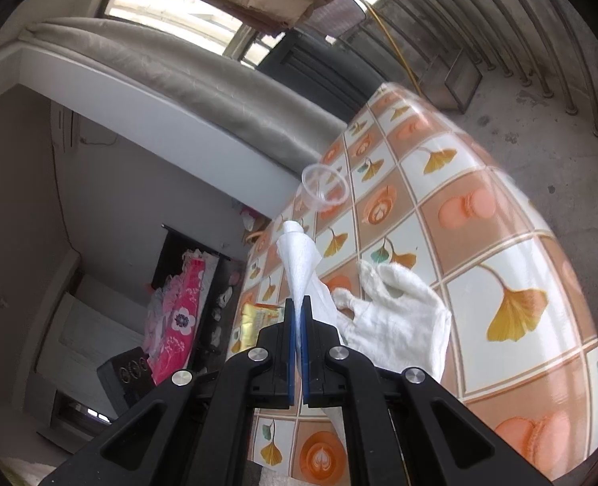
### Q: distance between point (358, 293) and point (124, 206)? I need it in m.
About 2.71m.

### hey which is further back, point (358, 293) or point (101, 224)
Point (101, 224).

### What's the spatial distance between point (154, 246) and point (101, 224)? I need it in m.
About 0.84m.

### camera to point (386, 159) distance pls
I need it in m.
About 0.35m.

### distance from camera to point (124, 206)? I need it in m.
About 2.13m.

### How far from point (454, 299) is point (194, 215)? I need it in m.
About 2.30m.

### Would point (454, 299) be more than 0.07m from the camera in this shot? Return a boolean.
True

